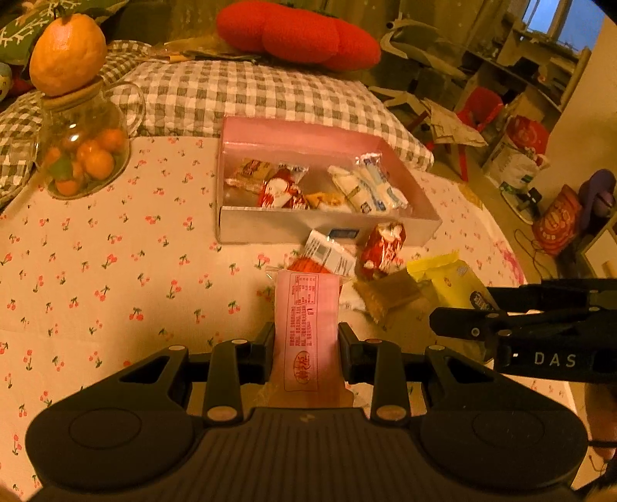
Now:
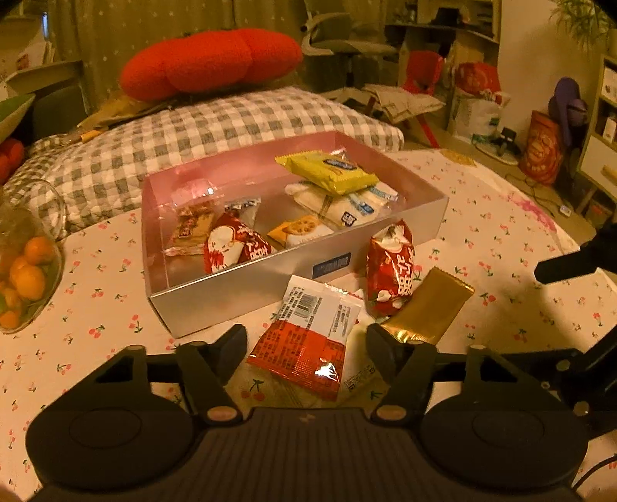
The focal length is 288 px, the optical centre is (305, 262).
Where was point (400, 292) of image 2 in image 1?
[380, 267]
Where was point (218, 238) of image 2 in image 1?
[275, 186]
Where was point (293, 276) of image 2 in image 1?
[313, 230]
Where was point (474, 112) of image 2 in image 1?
[513, 163]
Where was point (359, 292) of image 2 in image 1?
[355, 256]
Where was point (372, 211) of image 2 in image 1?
[384, 209]
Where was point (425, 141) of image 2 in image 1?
[457, 169]
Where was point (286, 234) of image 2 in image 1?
[319, 201]
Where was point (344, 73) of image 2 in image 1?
[410, 78]
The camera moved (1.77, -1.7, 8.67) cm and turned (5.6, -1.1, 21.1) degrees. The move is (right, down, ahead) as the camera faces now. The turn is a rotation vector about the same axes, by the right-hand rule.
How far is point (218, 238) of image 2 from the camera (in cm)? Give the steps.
Match in image 1: (275, 186)
Lens distortion: small
Without the rotation = (275, 186) rotated by (-5.6, 1.1, -21.1) degrees = (261, 229)
Shift in x = 261 - 218 = 43 px
Pixels from centre = 261 - 305 = -44 px
Depth = (focal length * move right - pixels from centre * move ahead) / shift = (288 * 1.77 - (-44) * 8.67) / 43 = (509.76 - (-381.48)) / 43 = 891.24 / 43 = 20.7 cm
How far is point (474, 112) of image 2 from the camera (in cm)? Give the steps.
Match in image 1: (513, 163)
Lens distortion: too large to triangulate
Estimated depth: about 124.7 cm
